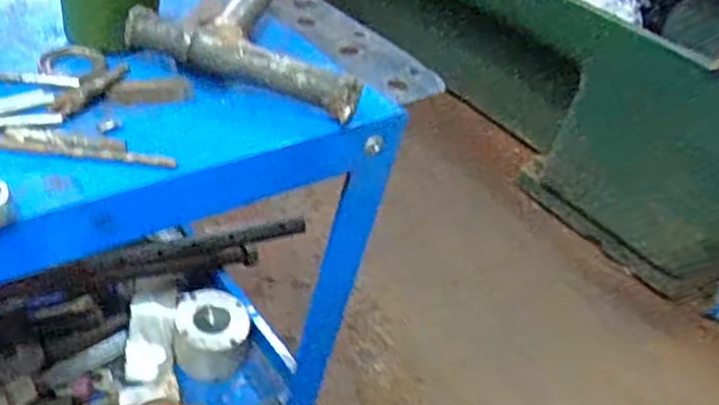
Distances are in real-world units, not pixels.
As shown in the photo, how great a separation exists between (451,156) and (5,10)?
4.203ft

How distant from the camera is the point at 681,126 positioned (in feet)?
4.527

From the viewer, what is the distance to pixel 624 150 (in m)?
1.488

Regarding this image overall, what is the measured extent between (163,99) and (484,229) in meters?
1.242

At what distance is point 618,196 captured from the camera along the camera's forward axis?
5.030ft

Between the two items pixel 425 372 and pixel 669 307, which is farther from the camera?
pixel 669 307

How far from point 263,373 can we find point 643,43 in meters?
0.985

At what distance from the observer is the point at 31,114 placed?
39.4 centimetres

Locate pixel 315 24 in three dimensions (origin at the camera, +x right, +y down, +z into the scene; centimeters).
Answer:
(-4.0, -14.6, 57.4)

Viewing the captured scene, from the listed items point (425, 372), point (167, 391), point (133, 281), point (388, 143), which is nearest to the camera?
point (388, 143)

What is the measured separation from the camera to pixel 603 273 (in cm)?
156.9

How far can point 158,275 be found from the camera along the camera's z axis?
0.743m

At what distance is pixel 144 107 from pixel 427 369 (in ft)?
2.944

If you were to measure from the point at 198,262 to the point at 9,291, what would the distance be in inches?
8.14

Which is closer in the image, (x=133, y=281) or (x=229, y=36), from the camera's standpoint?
(x=229, y=36)

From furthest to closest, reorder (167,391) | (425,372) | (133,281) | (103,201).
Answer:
(425,372), (133,281), (167,391), (103,201)

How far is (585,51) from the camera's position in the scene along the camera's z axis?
147.0 cm

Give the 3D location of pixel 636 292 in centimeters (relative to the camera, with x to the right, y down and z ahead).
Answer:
(51.6, 17.5, 156.1)

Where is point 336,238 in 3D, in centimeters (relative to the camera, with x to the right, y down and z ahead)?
(-2.3, 2.8, 55.0)

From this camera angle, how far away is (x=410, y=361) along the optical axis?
1239mm

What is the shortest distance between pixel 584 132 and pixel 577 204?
0.522 feet

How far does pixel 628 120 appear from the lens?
1.458 m

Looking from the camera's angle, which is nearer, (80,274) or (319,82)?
(319,82)
